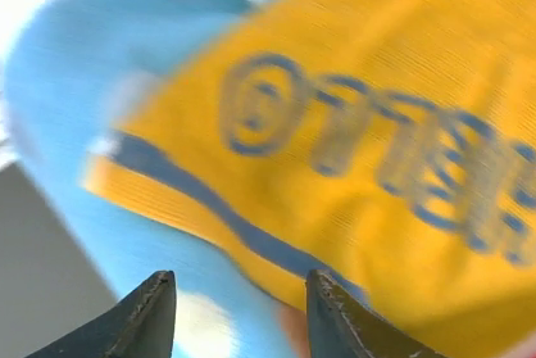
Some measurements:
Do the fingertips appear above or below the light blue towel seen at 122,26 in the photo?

below

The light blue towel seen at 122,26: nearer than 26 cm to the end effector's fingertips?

yes

